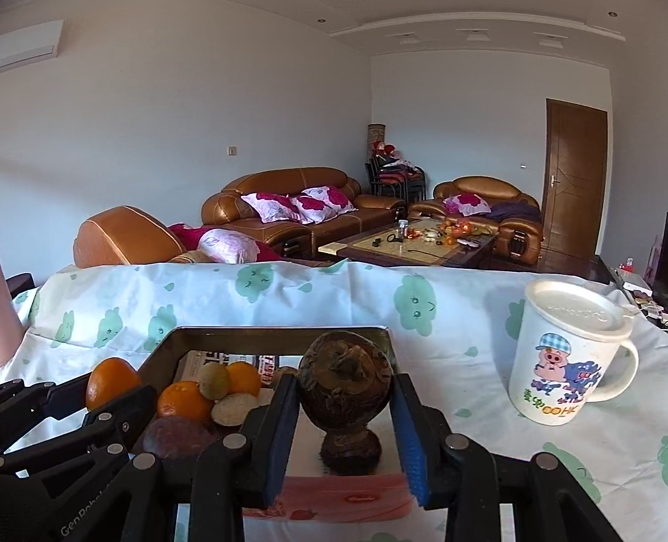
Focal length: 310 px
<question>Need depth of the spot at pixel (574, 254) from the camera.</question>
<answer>~3287 mm</answer>
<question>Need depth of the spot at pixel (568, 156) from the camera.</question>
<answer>~3002 mm</answer>
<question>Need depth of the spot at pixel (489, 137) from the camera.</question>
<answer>~3553 mm</answer>
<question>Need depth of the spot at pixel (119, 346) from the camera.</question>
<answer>~297 mm</answer>
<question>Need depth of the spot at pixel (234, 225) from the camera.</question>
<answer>~2316 mm</answer>
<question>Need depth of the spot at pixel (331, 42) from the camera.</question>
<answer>~3392 mm</answer>
